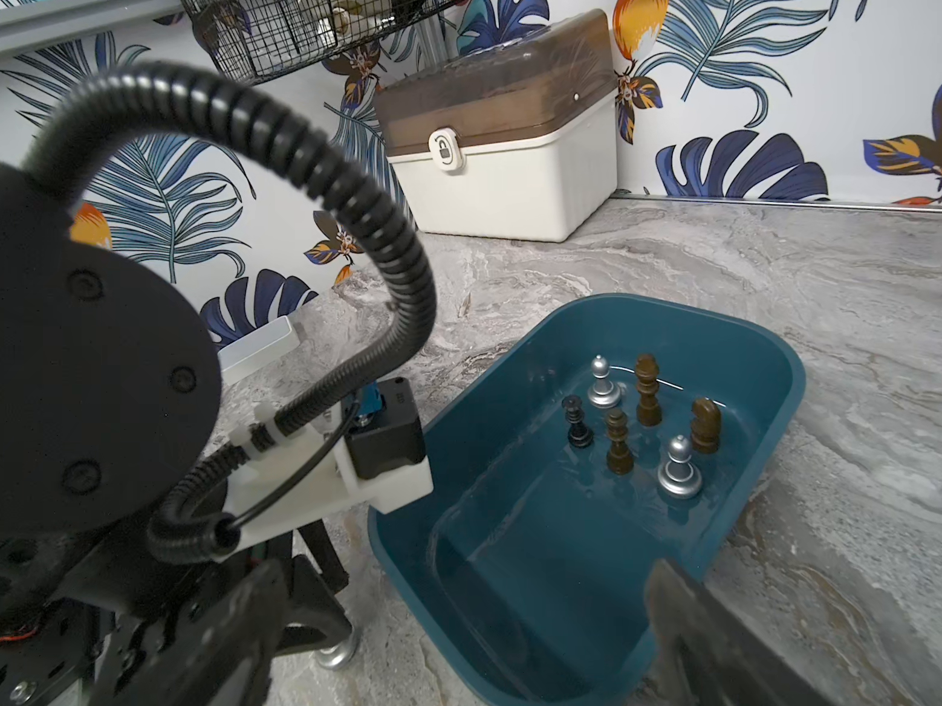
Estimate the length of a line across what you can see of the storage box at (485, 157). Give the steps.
Physical size ≈ 32.8 cm
Opposite edges: (403, 188), (614, 111)
Apparent size = √((614 − 403)² + (188 − 111)²) = 225 px
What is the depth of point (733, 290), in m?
0.39
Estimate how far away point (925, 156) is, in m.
0.39
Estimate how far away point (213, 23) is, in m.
0.51
